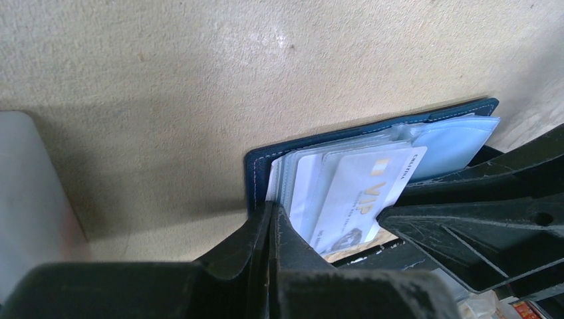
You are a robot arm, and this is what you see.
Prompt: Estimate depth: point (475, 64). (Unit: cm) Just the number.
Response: 14.9

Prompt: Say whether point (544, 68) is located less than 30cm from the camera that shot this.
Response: yes

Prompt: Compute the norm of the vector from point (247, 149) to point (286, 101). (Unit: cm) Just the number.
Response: 2.6

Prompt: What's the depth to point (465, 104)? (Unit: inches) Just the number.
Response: 6.7

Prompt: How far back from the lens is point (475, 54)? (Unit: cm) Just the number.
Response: 14.4

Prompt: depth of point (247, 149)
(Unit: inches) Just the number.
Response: 4.8

